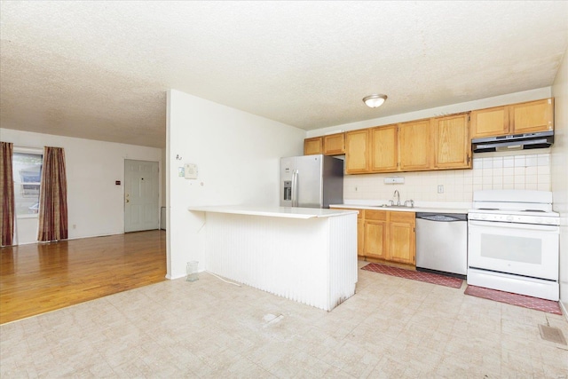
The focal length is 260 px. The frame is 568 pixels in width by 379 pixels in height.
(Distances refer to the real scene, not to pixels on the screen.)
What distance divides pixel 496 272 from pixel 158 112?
5238mm

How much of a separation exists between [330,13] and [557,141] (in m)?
2.84

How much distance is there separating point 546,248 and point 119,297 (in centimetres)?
452

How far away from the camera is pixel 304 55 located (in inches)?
98.7

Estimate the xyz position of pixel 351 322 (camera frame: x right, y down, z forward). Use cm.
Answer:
(57, 114, 227)

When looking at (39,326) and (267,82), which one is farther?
(267,82)

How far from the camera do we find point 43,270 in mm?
3801

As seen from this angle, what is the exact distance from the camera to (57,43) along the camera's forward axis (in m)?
2.32

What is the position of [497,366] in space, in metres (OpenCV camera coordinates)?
(1.38, 1.15, 1.72)

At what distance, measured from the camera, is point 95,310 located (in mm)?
2529

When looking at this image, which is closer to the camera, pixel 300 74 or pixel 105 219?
pixel 300 74

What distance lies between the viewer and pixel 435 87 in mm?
3268

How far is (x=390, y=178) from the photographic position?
452 centimetres

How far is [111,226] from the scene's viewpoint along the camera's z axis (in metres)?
6.91

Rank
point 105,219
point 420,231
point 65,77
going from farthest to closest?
1. point 105,219
2. point 420,231
3. point 65,77

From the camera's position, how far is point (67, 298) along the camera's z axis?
9.23ft

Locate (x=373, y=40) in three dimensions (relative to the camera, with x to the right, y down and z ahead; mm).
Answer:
(758, -1268, 2252)

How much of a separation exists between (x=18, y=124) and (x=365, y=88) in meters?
6.46

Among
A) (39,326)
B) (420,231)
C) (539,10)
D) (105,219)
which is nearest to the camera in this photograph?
(539,10)

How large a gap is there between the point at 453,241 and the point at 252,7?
11.4ft

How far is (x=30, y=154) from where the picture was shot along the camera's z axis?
19.0ft

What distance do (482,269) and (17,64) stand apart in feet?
18.2
